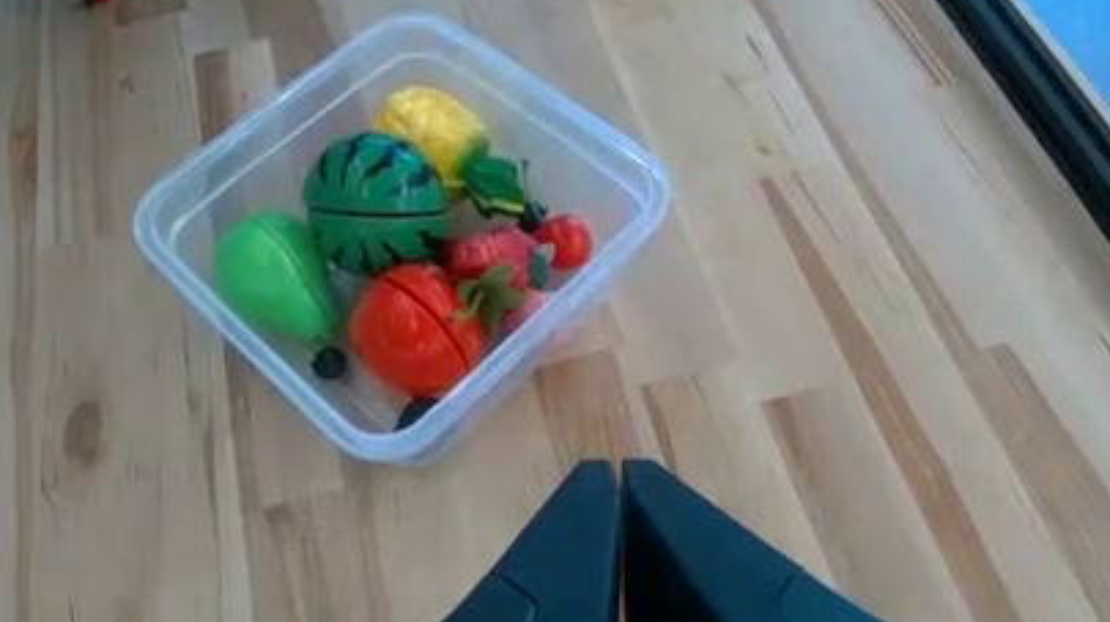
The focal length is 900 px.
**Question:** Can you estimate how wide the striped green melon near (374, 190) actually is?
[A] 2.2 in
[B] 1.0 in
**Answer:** [A] 2.2 in

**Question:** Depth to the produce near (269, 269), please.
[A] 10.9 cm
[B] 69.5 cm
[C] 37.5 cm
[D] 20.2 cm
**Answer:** [C] 37.5 cm

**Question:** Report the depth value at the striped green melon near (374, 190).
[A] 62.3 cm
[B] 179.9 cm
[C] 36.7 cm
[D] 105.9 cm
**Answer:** [C] 36.7 cm

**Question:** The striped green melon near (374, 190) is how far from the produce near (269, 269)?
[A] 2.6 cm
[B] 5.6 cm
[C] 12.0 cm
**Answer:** [B] 5.6 cm

